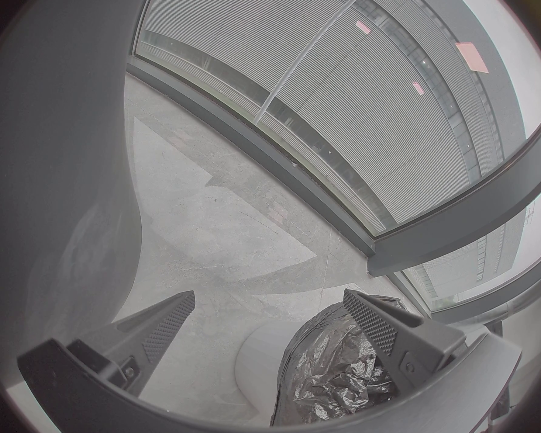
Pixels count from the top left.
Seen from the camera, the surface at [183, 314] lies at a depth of 75 millimetres.
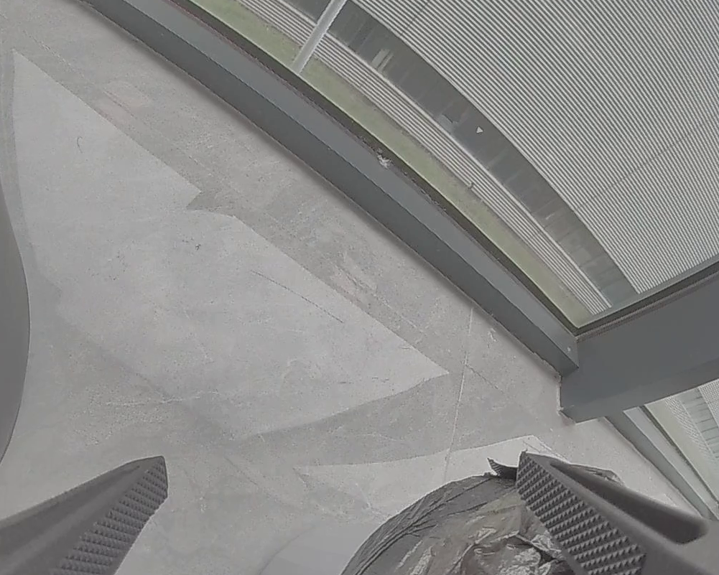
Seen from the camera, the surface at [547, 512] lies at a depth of 80 millimetres.
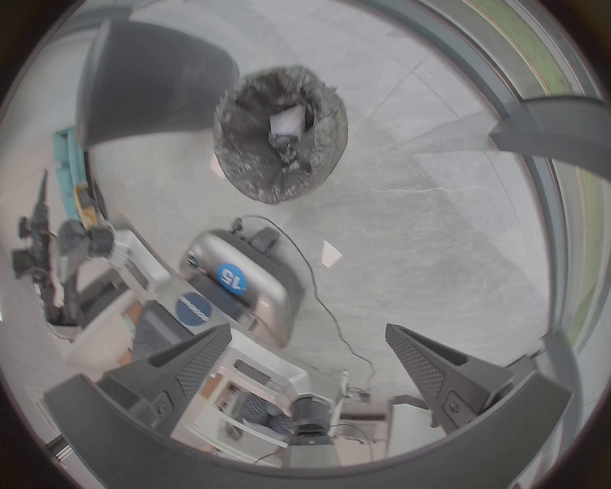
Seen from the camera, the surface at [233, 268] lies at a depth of 431 millimetres.
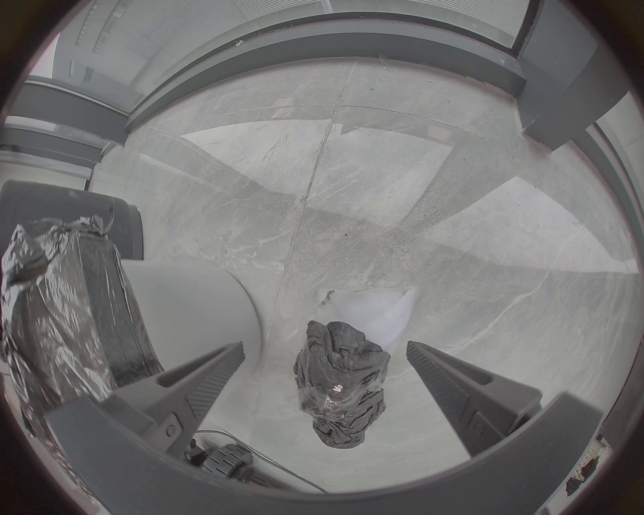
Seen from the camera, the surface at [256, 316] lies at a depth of 197 millimetres.
